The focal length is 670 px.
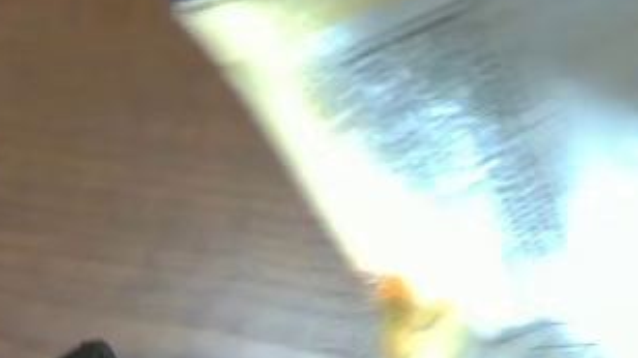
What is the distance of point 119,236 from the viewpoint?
21.3 centimetres

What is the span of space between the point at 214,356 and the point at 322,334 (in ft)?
0.11

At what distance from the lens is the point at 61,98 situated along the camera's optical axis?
210 millimetres

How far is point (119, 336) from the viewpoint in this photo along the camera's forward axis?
0.715ft

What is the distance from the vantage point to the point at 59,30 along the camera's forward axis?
206mm

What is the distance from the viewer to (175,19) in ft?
0.65

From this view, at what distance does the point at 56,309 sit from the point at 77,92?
0.219 ft

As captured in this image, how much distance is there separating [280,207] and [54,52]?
3.15 inches

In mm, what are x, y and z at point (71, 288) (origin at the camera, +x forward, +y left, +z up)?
(219, 73, -33)

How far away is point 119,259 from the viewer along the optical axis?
8.41 inches

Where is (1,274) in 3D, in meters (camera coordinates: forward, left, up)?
(0.224, 0.095, -0.028)

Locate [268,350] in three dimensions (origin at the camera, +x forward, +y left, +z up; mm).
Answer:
(207, 14, -51)

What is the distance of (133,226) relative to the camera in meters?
0.21

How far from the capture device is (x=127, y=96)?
20.5 centimetres

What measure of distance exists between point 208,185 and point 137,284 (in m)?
0.04

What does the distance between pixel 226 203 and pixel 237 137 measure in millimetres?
20

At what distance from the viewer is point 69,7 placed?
8.06 inches
